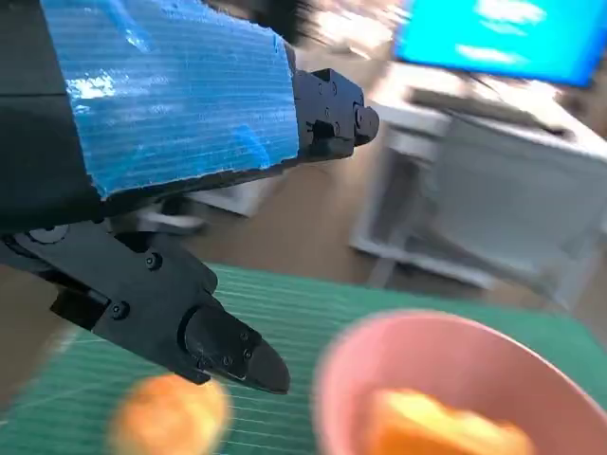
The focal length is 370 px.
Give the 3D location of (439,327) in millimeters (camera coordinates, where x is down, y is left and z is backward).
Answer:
(82, -115, -310)

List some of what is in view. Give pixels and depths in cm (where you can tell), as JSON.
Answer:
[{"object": "bright blue screen", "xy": [502, 37], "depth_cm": 107.0}, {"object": "blue tape", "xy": [172, 95]}]

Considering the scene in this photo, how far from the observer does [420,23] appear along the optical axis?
1.103 meters

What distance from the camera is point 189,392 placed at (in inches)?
10.63

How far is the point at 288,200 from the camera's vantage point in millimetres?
2130

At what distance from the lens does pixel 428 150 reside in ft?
3.992

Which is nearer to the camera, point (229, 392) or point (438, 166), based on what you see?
point (229, 392)

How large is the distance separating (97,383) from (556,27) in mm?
1332

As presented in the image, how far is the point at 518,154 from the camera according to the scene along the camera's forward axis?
93.4cm

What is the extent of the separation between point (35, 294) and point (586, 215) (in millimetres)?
1791

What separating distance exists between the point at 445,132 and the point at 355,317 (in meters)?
0.725

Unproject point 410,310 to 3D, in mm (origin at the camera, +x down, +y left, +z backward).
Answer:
(100, -134, -461)

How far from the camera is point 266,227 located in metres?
1.897

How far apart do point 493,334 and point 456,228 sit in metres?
0.850

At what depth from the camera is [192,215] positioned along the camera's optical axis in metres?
1.886

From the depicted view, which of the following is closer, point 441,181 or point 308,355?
point 308,355

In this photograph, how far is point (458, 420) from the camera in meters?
0.244

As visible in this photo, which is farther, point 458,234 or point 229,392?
point 458,234
